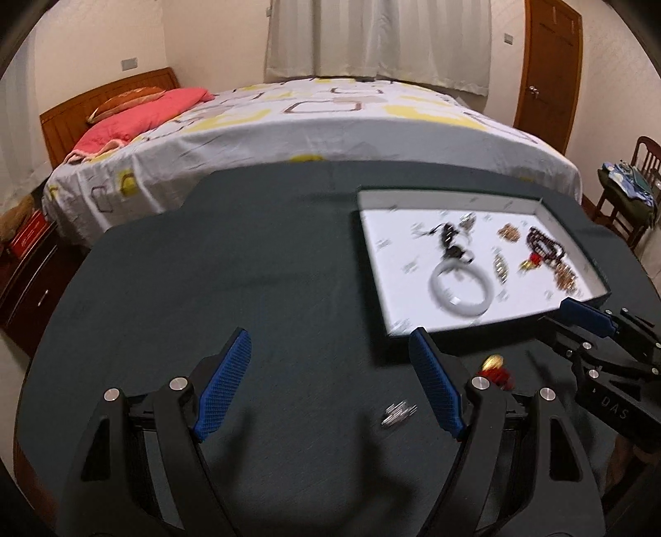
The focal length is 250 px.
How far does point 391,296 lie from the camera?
0.765 feet

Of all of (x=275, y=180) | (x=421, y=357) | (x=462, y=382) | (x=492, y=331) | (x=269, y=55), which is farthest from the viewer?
(x=269, y=55)

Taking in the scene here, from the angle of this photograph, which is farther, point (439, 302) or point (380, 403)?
point (439, 302)

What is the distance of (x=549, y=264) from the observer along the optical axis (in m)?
0.255

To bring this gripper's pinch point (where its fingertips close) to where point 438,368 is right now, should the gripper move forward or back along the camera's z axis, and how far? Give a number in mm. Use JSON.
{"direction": "back", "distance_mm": 49}

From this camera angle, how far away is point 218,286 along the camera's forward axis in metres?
0.246

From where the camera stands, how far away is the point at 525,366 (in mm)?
169

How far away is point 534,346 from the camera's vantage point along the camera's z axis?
0.593 feet

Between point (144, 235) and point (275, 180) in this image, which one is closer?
point (144, 235)

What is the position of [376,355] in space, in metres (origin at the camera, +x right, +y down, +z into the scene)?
(0.036, 0.071, 0.194)

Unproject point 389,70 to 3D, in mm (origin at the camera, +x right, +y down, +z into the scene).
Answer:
(415, -1393, 1386)

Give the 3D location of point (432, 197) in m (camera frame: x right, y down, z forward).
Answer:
(0.140, -0.095, 0.323)

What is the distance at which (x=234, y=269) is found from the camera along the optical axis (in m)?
0.264

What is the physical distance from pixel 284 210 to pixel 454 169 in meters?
0.394

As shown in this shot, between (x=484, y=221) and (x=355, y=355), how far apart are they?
274 millimetres

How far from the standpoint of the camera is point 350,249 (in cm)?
28.1

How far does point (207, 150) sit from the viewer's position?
1.726ft

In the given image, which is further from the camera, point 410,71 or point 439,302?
point 410,71

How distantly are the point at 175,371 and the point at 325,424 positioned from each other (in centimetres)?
13.5

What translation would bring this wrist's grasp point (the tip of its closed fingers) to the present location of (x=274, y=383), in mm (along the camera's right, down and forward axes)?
(-43, 55, 48)

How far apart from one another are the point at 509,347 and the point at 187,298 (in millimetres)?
322

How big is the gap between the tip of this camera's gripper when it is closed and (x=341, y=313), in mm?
94

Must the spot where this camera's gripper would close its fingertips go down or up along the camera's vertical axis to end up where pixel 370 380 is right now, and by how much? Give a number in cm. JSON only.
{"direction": "down", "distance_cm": 5.2}

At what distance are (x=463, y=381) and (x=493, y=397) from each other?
1.3 cm

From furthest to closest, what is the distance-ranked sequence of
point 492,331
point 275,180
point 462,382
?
1. point 275,180
2. point 492,331
3. point 462,382

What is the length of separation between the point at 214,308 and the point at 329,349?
0.119 metres

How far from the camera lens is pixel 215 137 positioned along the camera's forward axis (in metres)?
0.516
